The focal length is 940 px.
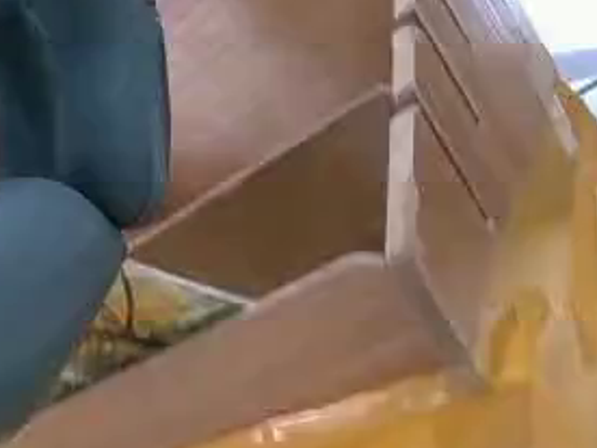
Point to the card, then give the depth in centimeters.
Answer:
(152, 312), 13.4 centimeters

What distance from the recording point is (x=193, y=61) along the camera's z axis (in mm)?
247

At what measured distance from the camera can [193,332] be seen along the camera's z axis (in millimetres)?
131

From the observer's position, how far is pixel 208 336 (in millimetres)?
126

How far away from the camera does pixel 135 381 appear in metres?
0.132

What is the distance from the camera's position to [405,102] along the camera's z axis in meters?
0.140

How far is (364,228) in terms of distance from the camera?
6.08 inches
